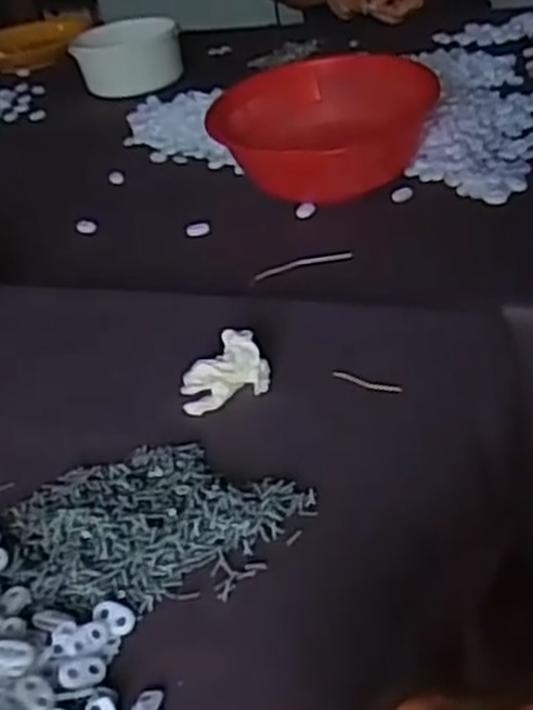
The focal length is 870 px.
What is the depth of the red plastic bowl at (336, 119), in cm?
91.1
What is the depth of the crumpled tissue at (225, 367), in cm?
60.8
